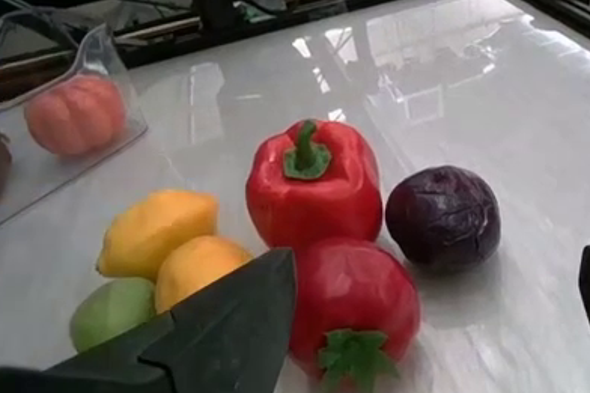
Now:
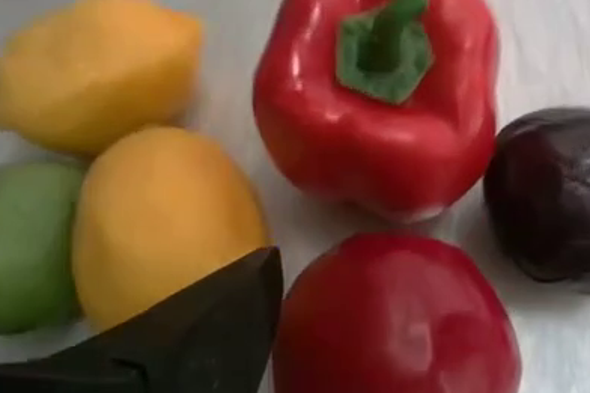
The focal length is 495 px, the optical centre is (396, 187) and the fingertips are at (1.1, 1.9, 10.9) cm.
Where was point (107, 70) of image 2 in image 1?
[166, 221]
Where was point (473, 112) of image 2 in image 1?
[357, 173]
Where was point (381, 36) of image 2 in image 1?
[299, 150]
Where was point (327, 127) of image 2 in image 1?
[283, 197]
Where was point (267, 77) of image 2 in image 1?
[251, 186]
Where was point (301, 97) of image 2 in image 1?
[269, 187]
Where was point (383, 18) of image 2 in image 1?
[299, 141]
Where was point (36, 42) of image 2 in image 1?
[128, 218]
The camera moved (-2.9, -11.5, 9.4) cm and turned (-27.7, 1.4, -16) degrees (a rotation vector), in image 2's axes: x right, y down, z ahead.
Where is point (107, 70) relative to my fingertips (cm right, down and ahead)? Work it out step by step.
Same point in image 1: (166, 221)
Lens distortion: small
With the camera's turn undone = (166, 221) rotated by (27.7, -1.4, 16) degrees = (157, -109)
Disparity in y = -109 − 70 = -179 px
Pixels from centre = -109 − 187 = -296 px
Depth = (focal length × move down − pixels from centre × move ahead) ÷ disparity = (495 × (-11.5) − (-296) × 9.4) ÷ (-179) = (-5692.5 − (-2782.4)) ÷ (-179) = -2910.1 ÷ (-179) = 16.3 cm
Right of the camera = (x − centre x) × depth ÷ focal length = (107 − 396) × 16.3 ÷ 495 = -9.5 cm
Down from the camera = (y − centre y) × depth ÷ focal length = (70 − 187) × 16.3 ÷ 495 = -3.9 cm
Offset = (right, down, depth) − fingertips = (-9.5, -3.9, 16.3) − (1.1, 1.9, 10.9) = (-10.6, -5.8, 5.4) cm
If I closed now, would that point be between the fingertips? no
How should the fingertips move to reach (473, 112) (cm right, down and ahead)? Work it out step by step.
Same point in image 1: (357, 173)
Lens distortion: small
With the camera's turn undone = (357, 173) rotated by (27.7, -1.4, 16) degrees = (381, -102)
Disparity in y = -102 − 112 = -214 px
Pixels from centre = -102 − 187 = -289 px
Depth = (focal length × move down − pixels from centre × move ahead) ÷ disparity = (495 × (-11.5) − (-289) × 9.4) ÷ (-214) = (-5692.5 − (-2716.6)) ÷ (-214) = -2975.9 ÷ (-214) = 13.9 cm
Right of the camera = (x − centre x) × depth ÷ focal length = (473 − 396) × 13.9 ÷ 495 = 2.2 cm
Down from the camera = (y − centre y) × depth ÷ focal length = (112 − 187) × 13.9 ÷ 495 = -2.1 cm
Offset = (right, down, depth) − fingertips = (2.2, -2.1, 13.9) − (1.1, 1.9, 10.9) = (1.1, -4.0, 3.0) cm
If I closed now, would that point be between the fingertips? no
